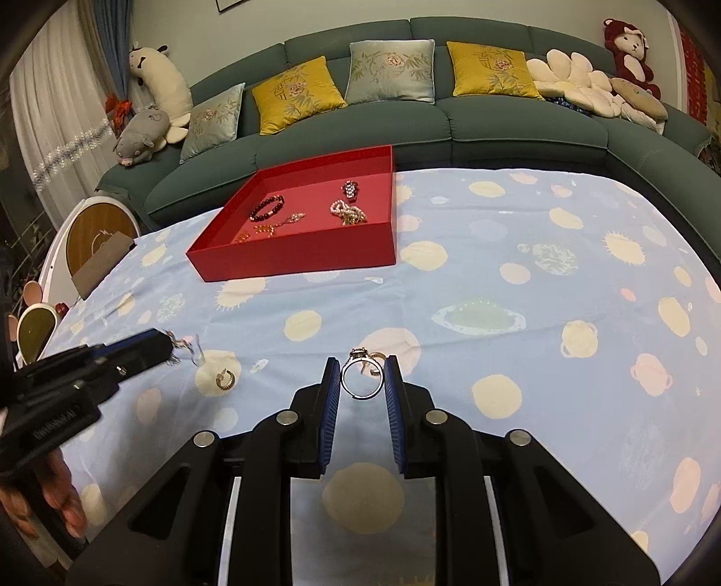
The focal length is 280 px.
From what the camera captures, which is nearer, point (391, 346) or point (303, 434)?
point (303, 434)

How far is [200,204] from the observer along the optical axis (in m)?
1.003

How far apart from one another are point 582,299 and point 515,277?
0.069 metres

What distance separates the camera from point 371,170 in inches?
16.66

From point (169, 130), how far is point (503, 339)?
1.836 meters

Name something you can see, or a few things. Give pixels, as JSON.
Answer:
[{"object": "gold hoop", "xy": [225, 379]}, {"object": "gold earring", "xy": [381, 356]}]

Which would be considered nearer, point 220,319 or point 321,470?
point 321,470

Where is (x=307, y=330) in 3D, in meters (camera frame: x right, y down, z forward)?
(-0.045, 0.032, 0.228)

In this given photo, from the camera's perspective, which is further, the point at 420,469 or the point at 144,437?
the point at 144,437

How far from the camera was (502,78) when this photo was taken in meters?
0.822

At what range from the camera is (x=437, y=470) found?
2.50 inches

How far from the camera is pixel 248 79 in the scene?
1155 mm

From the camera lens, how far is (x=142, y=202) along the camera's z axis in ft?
3.380

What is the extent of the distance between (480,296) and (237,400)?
214 mm

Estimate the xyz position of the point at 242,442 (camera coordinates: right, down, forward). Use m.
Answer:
(-0.036, 0.046, 0.070)

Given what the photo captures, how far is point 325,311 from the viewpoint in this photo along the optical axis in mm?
239

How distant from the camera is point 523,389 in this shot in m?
0.154

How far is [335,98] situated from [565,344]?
51.66 inches
